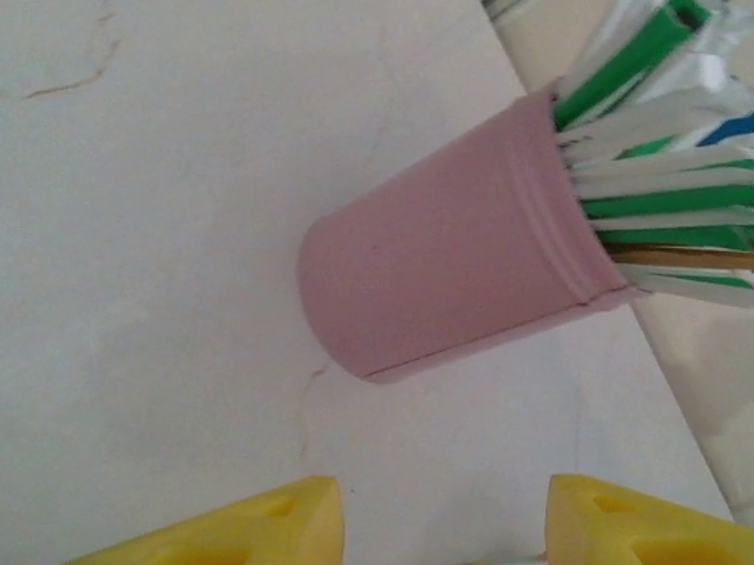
The pink cup is roughly 90 mm across.
